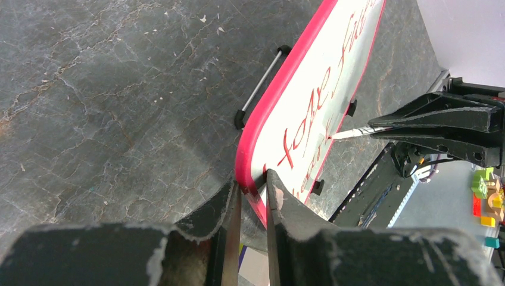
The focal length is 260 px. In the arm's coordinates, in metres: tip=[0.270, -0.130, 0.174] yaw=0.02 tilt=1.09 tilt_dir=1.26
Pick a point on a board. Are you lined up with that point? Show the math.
Board: at (297, 116)
Going straight down, the gripper lands at: (177, 175)
Offset right in the image ≈ 0.025 m
Offset up in the image ≈ 0.036 m
Image right, in the arm's axes = (cos(yaw), sin(yaw)) = (cos(0.02), sin(0.02)) = (1.000, 0.020)
Image up, in the arm's axes = (-sin(yaw), cos(yaw)) = (-0.020, 1.000)
Move = offset right × image right + offset up × image up = 0.025 × (1.000, 0.020) + 0.036 × (-0.020, 1.000) = (0.024, 0.036) m
Target = tip + move = (0.270, -0.130) + (0.024, 0.036) = (0.294, -0.094) m
Distance to move = √(0.024² + 0.036²) = 0.043 m
Lined up (within 0.02 m)? 0.043 ≥ 0.02, so no
